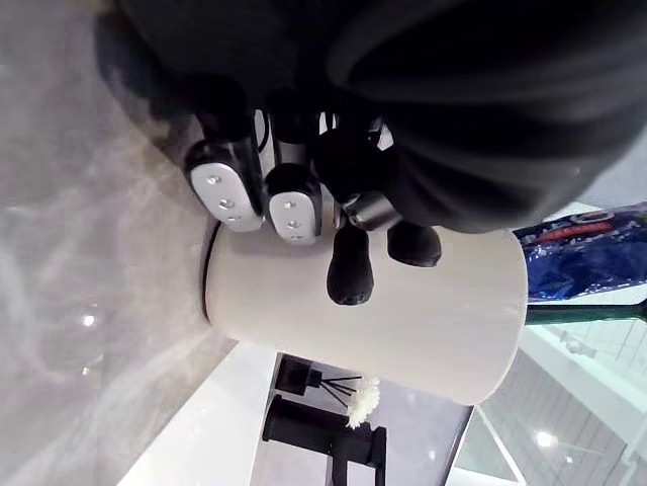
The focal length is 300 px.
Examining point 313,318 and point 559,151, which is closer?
point 559,151

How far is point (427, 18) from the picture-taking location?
4.1cm

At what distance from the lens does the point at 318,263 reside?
0.437ft

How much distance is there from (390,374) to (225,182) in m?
0.104

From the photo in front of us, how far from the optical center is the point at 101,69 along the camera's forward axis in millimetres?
62

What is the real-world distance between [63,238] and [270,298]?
8.2 centimetres

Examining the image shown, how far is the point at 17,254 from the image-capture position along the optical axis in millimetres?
54

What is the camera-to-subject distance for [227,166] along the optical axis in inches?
3.22

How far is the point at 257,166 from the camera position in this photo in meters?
0.094

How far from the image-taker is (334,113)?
0.086m

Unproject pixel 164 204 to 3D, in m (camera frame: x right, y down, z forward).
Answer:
(-0.051, -0.016, 0.092)

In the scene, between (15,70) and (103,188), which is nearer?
(15,70)

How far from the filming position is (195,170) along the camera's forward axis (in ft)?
0.270

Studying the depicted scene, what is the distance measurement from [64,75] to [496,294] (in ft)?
0.473

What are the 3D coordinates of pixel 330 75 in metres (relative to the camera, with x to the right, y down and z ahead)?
(0.000, -0.031, 0.053)

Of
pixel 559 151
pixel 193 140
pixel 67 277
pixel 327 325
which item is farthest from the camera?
pixel 327 325

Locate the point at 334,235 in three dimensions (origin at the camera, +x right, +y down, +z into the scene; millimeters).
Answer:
(1, -8, 128)

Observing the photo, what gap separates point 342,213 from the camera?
4.34 inches

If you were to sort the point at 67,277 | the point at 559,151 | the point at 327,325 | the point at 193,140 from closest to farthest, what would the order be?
1. the point at 559,151
2. the point at 67,277
3. the point at 193,140
4. the point at 327,325

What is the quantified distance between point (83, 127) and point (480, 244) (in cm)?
13.2

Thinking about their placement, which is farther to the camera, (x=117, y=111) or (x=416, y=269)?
(x=416, y=269)

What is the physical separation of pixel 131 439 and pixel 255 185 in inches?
3.90
